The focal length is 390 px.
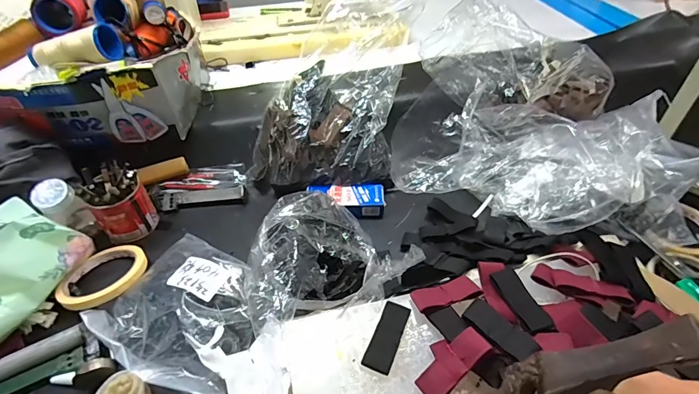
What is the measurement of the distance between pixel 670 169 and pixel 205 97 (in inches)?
25.97

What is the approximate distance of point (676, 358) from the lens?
0.505 ft

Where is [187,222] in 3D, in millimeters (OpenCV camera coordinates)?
(-220, 34, 531)

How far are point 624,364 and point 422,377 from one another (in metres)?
0.187

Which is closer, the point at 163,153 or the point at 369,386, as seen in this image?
the point at 369,386

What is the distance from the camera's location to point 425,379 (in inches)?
12.83

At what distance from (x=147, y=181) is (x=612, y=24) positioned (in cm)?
91.0

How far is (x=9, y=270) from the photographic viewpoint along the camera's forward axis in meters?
0.388

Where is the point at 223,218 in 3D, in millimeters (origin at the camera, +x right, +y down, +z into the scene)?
(-174, 30, 537)

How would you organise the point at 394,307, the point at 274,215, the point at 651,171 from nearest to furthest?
the point at 394,307 → the point at 274,215 → the point at 651,171

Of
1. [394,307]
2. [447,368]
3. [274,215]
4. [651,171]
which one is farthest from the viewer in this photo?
[651,171]

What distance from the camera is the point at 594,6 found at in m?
0.869

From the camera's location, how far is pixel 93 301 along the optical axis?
41.1 cm

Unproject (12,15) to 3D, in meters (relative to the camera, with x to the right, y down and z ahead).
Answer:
(-0.457, -0.246, 0.529)

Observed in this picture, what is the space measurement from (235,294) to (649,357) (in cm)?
34.9

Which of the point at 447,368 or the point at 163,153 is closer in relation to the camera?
the point at 447,368

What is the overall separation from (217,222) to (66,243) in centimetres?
16.9

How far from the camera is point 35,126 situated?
1.572 ft

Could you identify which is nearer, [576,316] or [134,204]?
[576,316]

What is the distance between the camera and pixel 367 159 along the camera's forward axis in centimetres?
53.2

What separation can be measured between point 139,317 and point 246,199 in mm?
208

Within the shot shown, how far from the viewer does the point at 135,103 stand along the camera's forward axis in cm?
48.0

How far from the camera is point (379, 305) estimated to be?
0.380 metres
